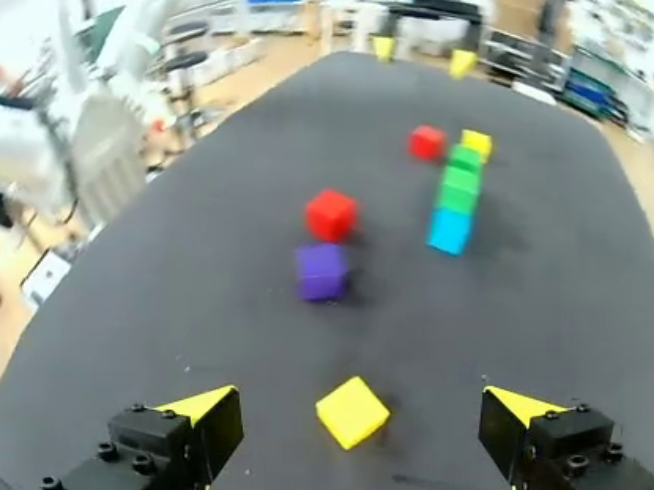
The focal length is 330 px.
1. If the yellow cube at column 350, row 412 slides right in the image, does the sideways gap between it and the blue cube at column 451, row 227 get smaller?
Yes
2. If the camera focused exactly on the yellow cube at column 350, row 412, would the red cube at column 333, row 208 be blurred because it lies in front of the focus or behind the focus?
Behind the focus
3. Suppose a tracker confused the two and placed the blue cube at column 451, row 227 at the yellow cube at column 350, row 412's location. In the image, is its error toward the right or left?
Left
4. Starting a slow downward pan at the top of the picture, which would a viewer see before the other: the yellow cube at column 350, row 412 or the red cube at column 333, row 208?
The red cube
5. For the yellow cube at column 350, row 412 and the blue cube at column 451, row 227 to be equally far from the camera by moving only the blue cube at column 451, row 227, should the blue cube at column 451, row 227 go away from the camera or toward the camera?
Toward the camera
